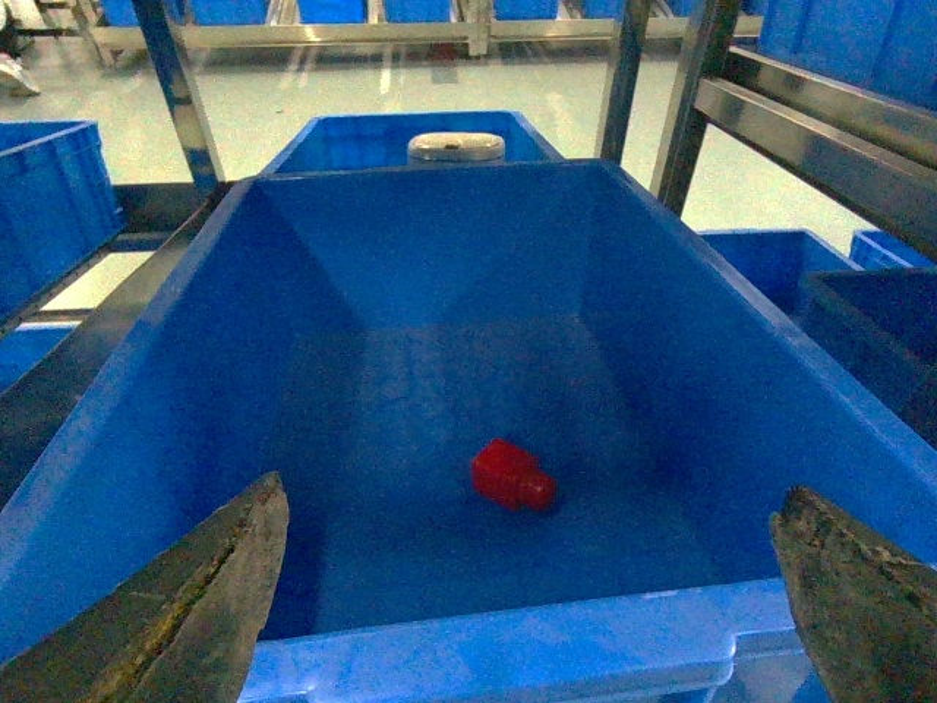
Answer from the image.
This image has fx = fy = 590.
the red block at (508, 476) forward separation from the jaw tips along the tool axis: 24.0 cm
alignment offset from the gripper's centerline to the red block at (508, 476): right: 0.7 cm / down: 20.4 cm
